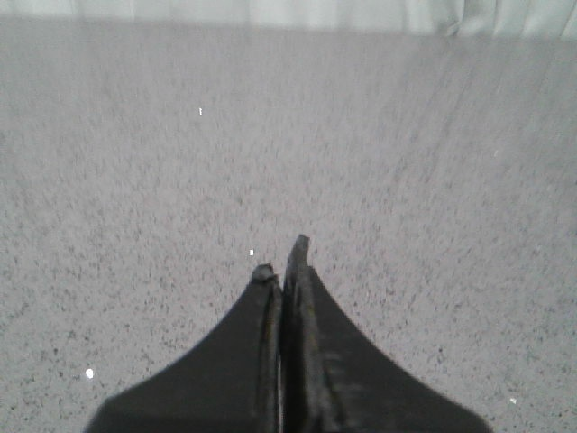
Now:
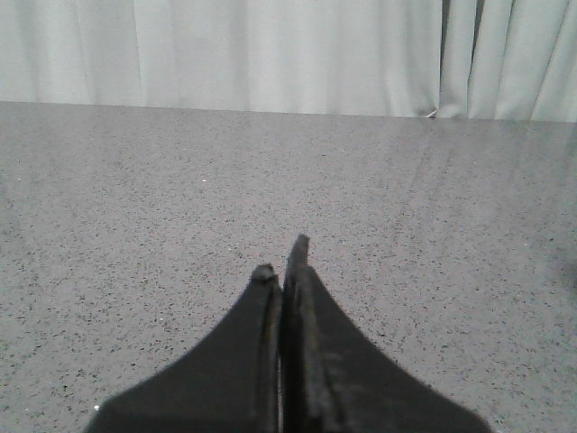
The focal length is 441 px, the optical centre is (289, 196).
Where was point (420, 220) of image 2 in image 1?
[436, 160]
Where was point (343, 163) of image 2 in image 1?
[354, 90]
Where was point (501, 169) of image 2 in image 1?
[527, 96]
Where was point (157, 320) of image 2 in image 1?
[153, 277]
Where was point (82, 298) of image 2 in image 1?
[72, 250]
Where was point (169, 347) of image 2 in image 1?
[167, 308]
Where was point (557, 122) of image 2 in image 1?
out of view
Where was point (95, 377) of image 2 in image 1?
[89, 341]
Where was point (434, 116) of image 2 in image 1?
[455, 34]
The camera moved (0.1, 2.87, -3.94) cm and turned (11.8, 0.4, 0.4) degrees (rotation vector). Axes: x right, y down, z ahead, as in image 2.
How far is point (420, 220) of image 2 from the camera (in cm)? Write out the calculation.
Same point in image 1: (436, 160)
Lens distortion: small
Without the rotation = (436, 160) rotated by (-11.8, -0.4, -0.4) degrees = (433, 250)
Disparity in y = 250 − 220 = 30 px
Pixels from centre = 250 − 196 = 54 px
Depth = (focal length × move down − pixels from centre × move ahead) / disparity = (441 × 2.87 − 54 × (-3.94)) / 30 = (1265.67 − (-212.76)) / 30 = 1478.43 / 30 = 49.3 cm
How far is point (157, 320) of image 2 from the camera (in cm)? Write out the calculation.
Same point in image 1: (153, 277)
Lens distortion: small
Without the rotation = (153, 277) rotated by (-11.8, -0.4, -0.4) degrees = (142, 377)
Disparity in y = 377 − 320 = 57 px
Pixels from centre = 377 − 196 = 181 px
Depth = (focal length × move down − pixels from centre × move ahead) / disparity = (441 × 2.87 − 181 × (-3.94)) / 57 = (1265.67 − (-713.14)) / 57 = 1978.81 / 57 = 34.7 cm
